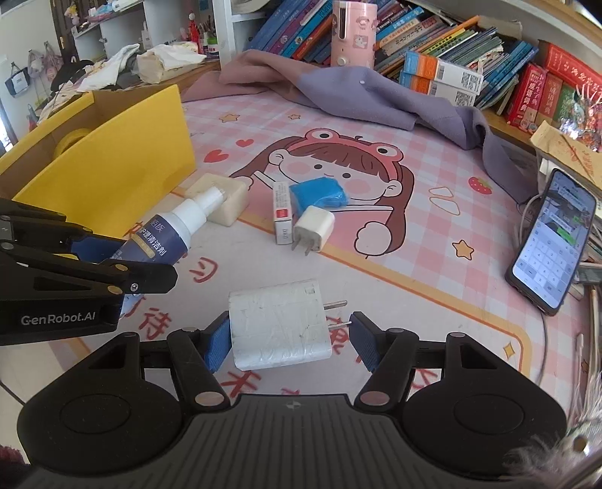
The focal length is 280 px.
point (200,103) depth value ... 49 centimetres
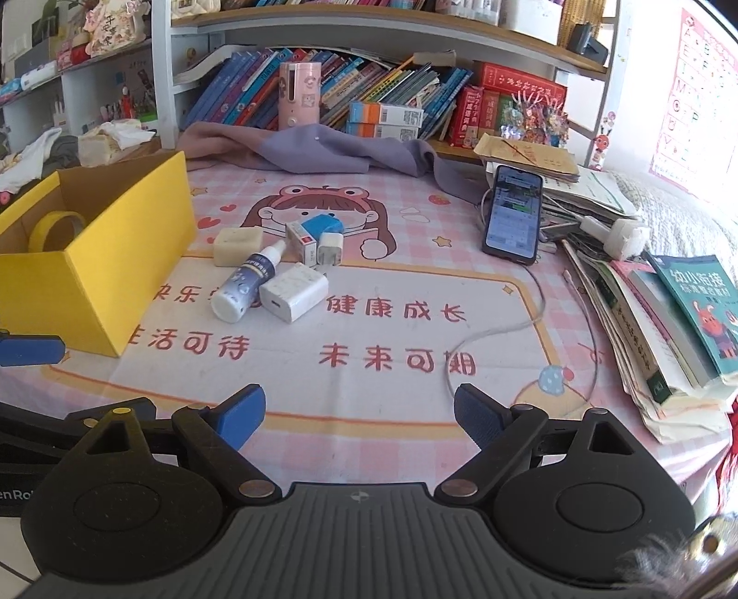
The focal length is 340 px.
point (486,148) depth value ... 52 centimetres
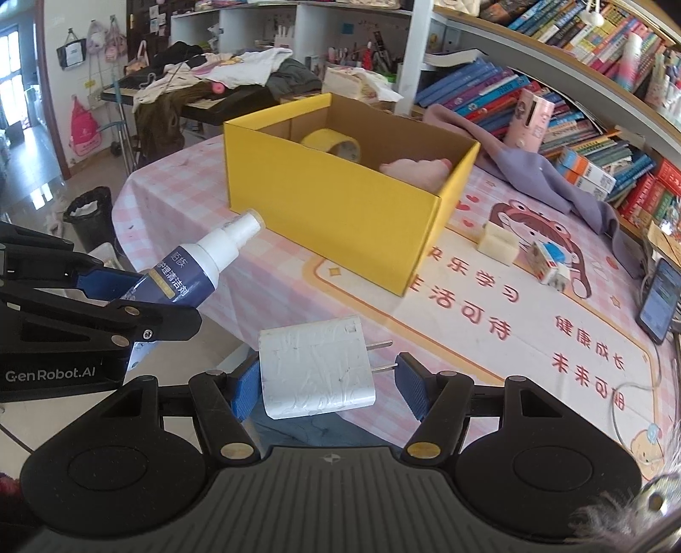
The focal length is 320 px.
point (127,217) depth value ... 49 centimetres
